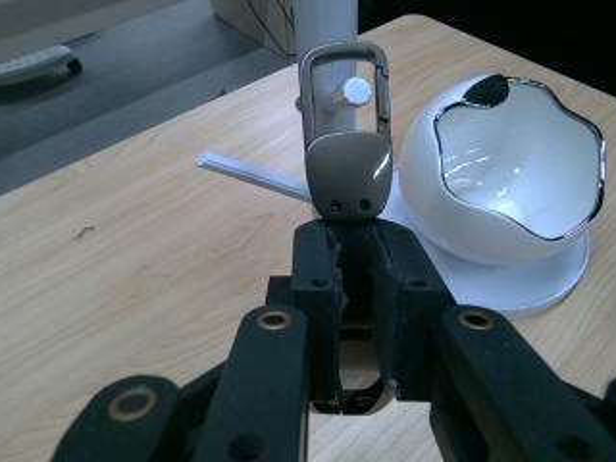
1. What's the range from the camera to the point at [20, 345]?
29.8 centimeters
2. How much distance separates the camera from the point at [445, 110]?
26.8 centimeters
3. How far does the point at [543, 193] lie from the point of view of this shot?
31.1 centimeters
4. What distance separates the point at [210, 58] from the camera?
167.2 centimeters
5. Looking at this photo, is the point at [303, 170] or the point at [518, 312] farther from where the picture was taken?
the point at [303, 170]
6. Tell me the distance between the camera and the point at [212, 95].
151.3 centimeters
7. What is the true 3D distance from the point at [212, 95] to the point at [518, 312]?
143.1 centimeters
